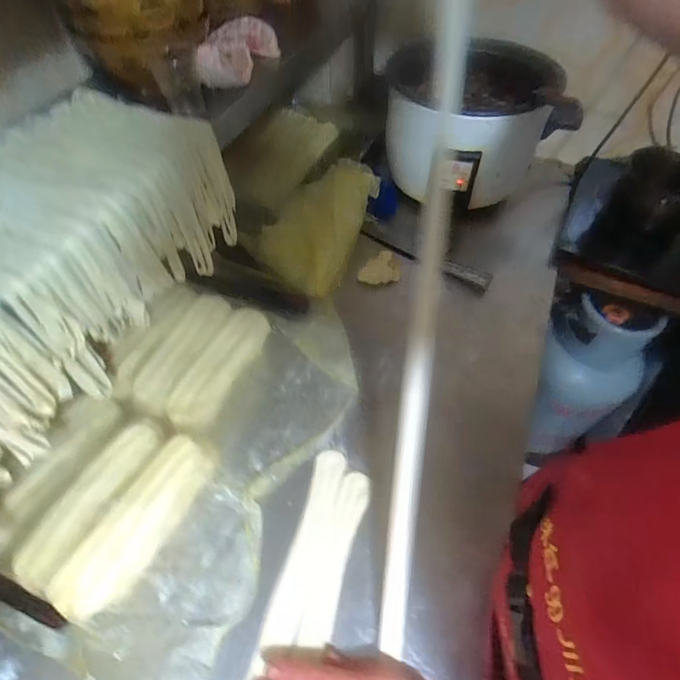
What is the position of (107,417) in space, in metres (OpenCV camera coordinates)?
(-0.326, 0.108, 0.598)

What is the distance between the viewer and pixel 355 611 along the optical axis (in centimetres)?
49.6

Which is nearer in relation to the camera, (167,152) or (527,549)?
(527,549)

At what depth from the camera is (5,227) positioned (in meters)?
0.415

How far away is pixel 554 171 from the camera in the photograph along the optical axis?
94.9 centimetres

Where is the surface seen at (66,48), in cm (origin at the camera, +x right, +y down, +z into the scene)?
(-34.3, -36.5, 53.2)

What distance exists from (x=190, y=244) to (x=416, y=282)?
404 millimetres

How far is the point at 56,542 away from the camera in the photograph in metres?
0.480

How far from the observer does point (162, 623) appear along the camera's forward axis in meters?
0.476

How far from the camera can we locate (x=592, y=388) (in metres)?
1.077

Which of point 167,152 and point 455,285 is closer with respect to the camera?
point 167,152

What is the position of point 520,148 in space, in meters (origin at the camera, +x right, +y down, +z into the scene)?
(0.338, -0.359, 0.791)

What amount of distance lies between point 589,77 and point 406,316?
60.9 cm

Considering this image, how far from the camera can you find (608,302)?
0.998 metres

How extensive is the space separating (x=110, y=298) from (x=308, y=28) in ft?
2.781

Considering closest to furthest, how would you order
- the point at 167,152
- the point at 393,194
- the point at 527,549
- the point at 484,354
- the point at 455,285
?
1. the point at 527,549
2. the point at 167,152
3. the point at 484,354
4. the point at 455,285
5. the point at 393,194

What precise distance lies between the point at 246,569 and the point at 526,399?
0.500 m

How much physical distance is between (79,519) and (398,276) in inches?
23.71

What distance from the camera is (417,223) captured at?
91.3 centimetres

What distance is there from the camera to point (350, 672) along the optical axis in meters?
0.436

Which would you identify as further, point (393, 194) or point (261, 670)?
point (393, 194)

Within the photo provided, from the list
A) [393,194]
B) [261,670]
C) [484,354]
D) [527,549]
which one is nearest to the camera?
[527,549]

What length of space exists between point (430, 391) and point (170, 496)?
1.317 feet
